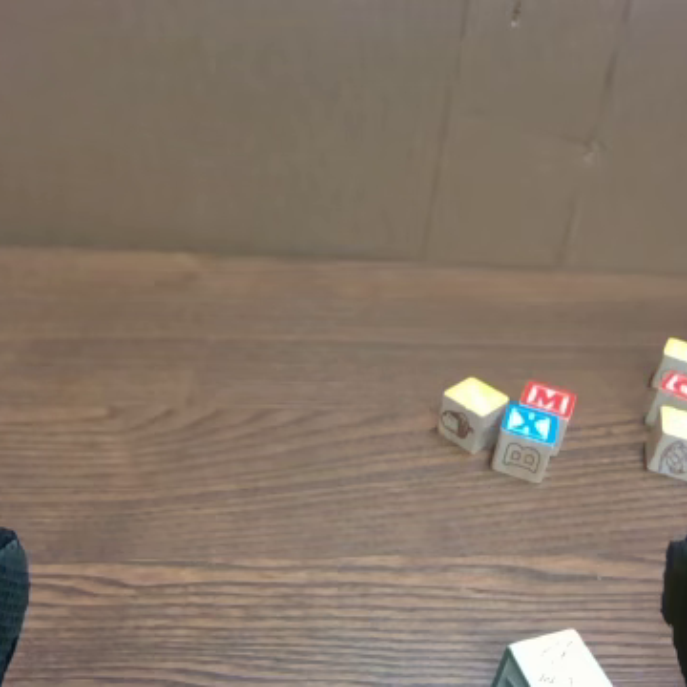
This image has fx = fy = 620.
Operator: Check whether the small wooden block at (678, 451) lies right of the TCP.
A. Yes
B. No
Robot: A. Yes
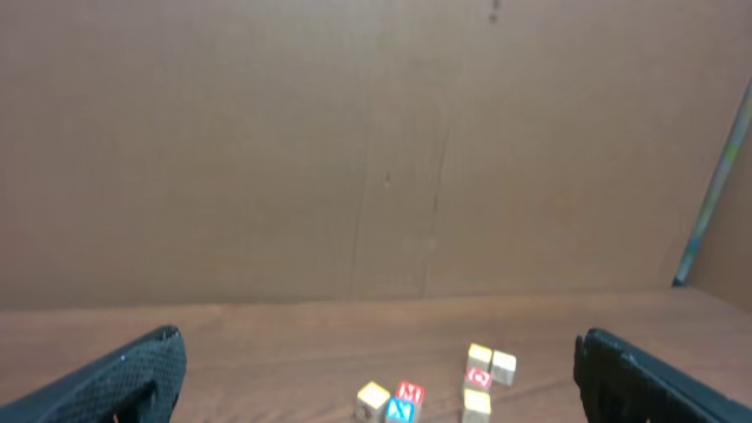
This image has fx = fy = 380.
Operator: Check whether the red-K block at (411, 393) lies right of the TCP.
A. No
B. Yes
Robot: B. Yes
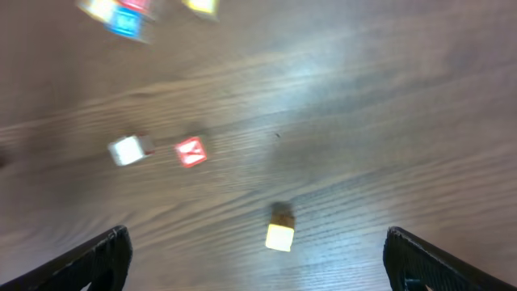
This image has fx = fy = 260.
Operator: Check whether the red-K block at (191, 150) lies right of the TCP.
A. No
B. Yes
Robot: A. No
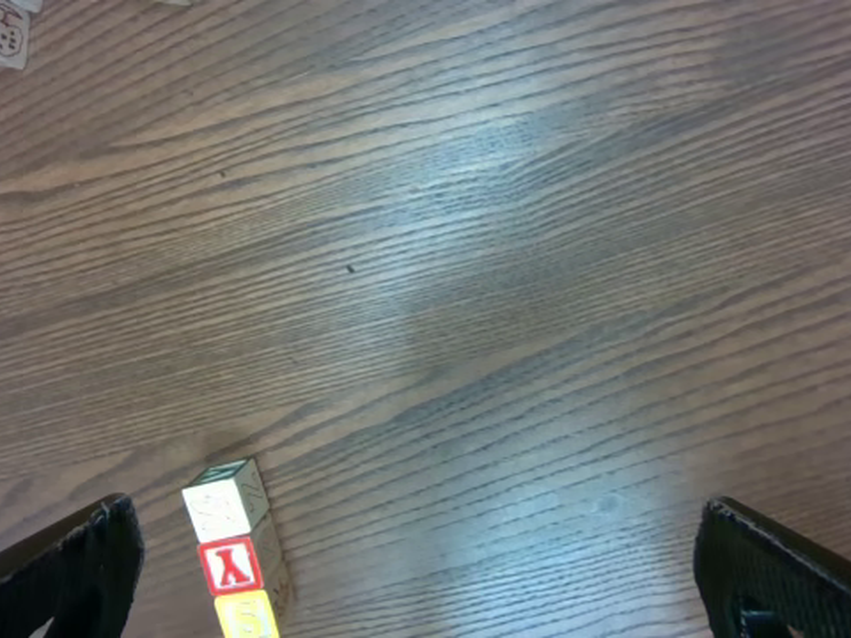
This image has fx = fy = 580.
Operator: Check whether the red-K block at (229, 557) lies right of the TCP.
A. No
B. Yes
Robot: A. No
